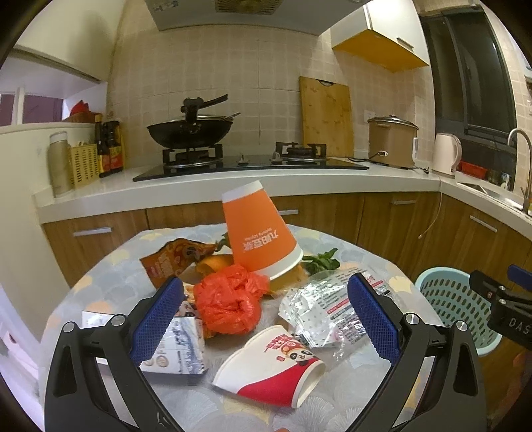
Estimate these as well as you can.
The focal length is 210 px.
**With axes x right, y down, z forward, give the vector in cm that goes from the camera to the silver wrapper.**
[7.2, 9.6, 20.7]

